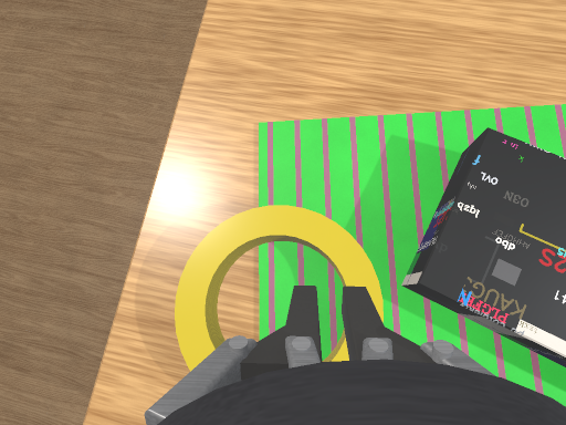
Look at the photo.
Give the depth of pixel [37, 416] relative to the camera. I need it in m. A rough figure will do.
Around 0.83 meters

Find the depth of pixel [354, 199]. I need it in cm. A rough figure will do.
Around 23 centimeters

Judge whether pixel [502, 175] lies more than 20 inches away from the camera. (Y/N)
N

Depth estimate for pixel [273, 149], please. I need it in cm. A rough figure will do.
Around 24 centimeters

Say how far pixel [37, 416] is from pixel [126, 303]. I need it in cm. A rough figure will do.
Around 85 centimeters

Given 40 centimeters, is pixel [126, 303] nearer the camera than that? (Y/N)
Y

